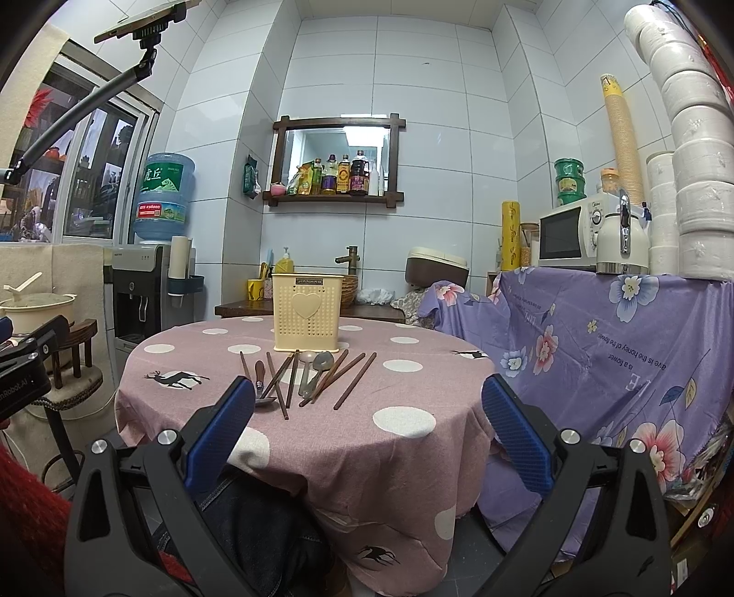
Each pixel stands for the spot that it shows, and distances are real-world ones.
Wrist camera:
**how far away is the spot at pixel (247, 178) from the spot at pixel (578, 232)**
about 55.7 inches

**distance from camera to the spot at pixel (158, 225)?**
about 35.7 inches

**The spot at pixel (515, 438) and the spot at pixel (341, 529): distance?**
about 11.8 inches

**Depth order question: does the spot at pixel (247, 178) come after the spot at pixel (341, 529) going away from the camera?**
yes

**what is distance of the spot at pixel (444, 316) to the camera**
about 38.4 inches

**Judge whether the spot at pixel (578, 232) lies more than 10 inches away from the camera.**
yes

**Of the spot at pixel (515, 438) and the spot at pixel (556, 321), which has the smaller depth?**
the spot at pixel (515, 438)

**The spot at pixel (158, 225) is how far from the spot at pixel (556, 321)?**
about 59.5 inches

